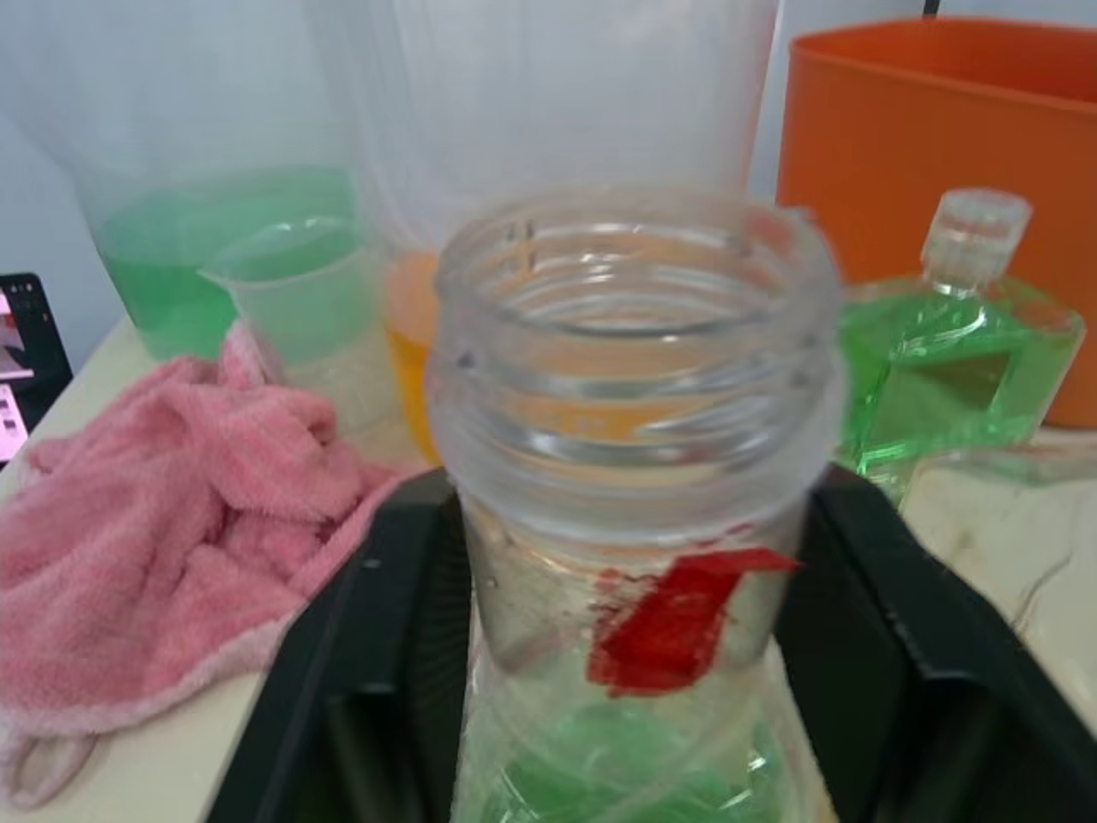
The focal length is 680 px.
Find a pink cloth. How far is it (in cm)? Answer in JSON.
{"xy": [173, 532], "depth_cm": 25.9}
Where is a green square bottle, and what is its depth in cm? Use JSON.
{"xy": [957, 352], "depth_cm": 24.4}
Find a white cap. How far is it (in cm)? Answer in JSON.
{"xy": [981, 223], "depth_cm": 24.3}
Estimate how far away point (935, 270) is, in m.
0.257
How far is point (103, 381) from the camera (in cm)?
41.5
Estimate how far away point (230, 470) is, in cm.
27.3
